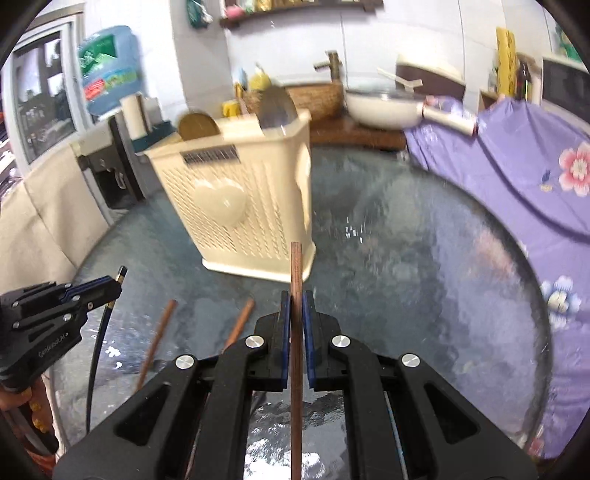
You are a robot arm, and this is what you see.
### Estimate how far the spot at [432, 273] lies from the white pan at pixel [383, 107] in the physical scene. Give it in millimetres. Tell me briefly.
Looks like 545 mm.

### Estimate how far the brown wooden chopstick at pixel [295, 273] lies from the spot at [208, 228] in the physical scene. Give it in millimetres. Tell me briefly.
Looks like 128 mm.

### Estimate how far the cream slotted utensil basket at pixel [257, 222] lies from the spot at [318, 350] in the physical scene. Give it in millimetres. Tell me briefly.
Looks like 134 mm.

